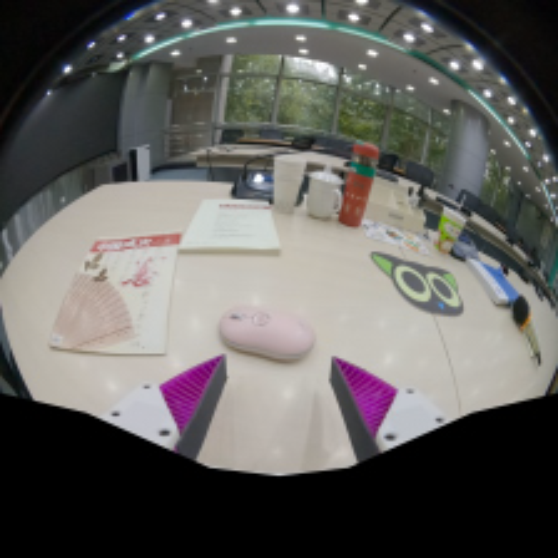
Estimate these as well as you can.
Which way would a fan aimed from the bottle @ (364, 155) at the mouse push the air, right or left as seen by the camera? Left
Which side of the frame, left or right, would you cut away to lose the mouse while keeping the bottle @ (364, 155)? Left
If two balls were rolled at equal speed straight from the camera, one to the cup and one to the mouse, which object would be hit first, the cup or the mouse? The mouse
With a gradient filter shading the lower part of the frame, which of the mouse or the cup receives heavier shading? The mouse
